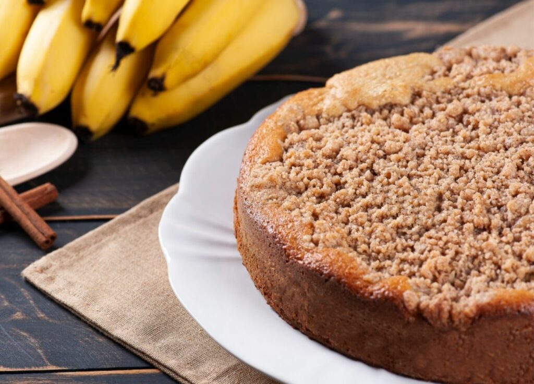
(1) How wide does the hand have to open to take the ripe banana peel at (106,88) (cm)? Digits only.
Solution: 3.8
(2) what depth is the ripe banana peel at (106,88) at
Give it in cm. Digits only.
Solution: 69.7
